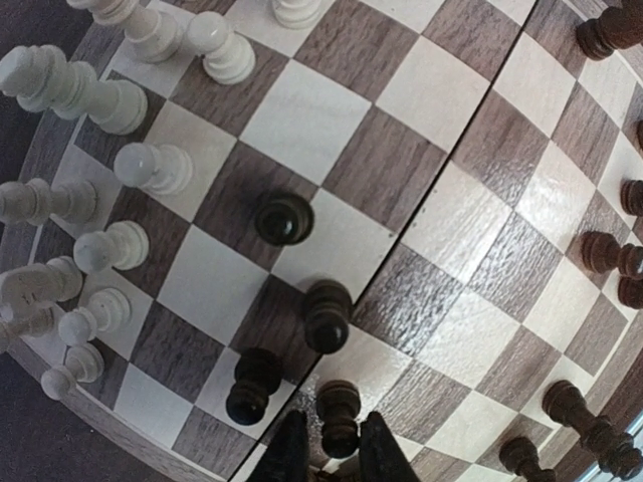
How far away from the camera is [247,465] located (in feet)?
0.383

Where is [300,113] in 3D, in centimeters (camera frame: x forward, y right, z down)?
(9.7, -0.9, -4.1)

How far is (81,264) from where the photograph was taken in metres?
0.076

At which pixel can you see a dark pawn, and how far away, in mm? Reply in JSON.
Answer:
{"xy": [340, 417], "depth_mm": 93}

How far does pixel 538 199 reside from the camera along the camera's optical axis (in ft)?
0.335

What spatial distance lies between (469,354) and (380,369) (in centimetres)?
3.3

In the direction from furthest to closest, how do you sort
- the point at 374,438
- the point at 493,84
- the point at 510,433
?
the point at 510,433, the point at 493,84, the point at 374,438

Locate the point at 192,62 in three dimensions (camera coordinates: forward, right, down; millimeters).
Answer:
(94, -46, -62)

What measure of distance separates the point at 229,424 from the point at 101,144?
11.3 cm

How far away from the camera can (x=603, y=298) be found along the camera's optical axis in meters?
0.109

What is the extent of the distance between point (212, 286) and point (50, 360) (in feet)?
0.310

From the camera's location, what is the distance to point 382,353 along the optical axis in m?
0.109

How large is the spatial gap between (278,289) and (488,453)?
0.116 metres

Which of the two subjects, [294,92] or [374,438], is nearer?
[374,438]

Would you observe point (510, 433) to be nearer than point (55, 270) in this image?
No

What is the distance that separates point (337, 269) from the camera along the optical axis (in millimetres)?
104

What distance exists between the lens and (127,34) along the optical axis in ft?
0.248

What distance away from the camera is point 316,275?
10.4cm
